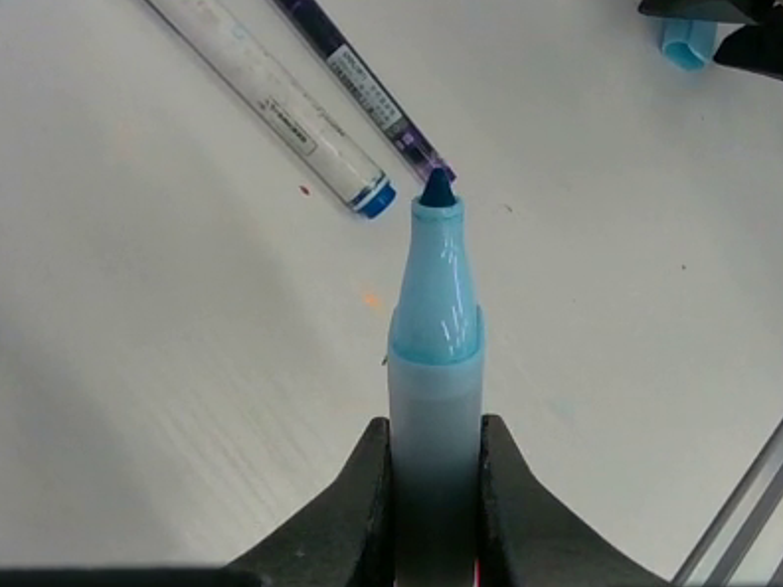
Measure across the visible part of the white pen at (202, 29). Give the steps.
True size ~ 1.5 cm
Opposite edges: (189, 42), (224, 8)
Size in the image = sqrt((224 - 189)**2 + (42 - 8)**2) = 49 px
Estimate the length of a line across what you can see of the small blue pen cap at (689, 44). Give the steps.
True size ~ 2.4 cm
Opposite edges: (662, 42), (713, 47)
Size in the image = sqrt((713 - 662)**2 + (47 - 42)**2) = 51 px
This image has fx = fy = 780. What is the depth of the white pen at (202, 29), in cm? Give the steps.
Distance from the camera = focal length * true size / size in the image = 780 * 1.5 / 49 = 23.9 cm
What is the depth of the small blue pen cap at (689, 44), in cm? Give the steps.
Distance from the camera = focal length * true size / size in the image = 780 * 2.4 / 51 = 36.7 cm
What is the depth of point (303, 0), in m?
0.251
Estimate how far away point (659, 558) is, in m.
0.312
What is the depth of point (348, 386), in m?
0.248
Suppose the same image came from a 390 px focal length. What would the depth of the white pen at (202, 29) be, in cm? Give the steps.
Distance from the camera = focal length * true size / size in the image = 390 * 1.5 / 49 = 11.9 cm
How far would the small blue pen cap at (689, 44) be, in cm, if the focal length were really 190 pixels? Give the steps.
Distance from the camera = focal length * true size / size in the image = 190 * 2.4 / 51 = 8.9 cm
